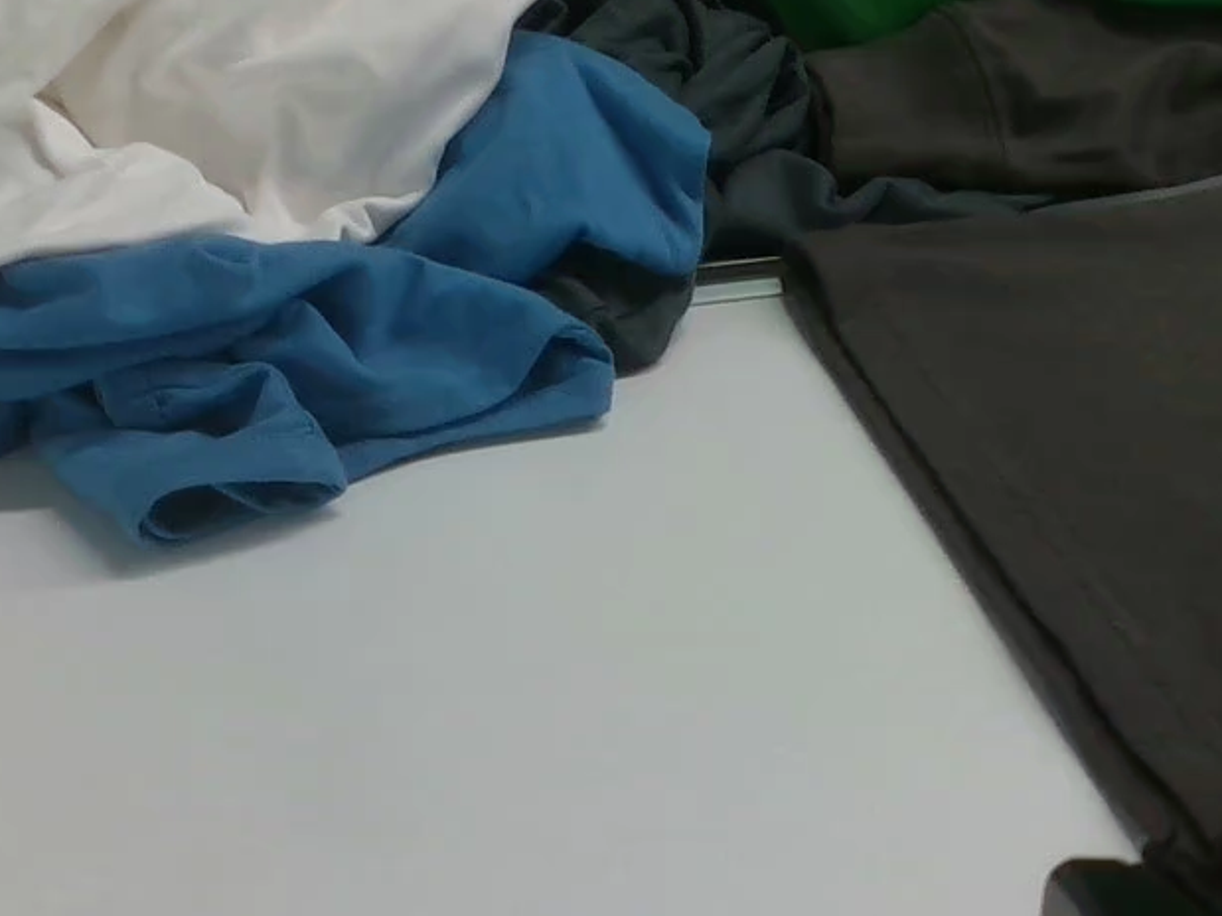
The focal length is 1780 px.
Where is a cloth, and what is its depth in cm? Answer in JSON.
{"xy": [222, 370], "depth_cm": 46.0}
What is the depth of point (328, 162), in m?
0.516
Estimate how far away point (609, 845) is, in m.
0.345
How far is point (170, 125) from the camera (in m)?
0.512
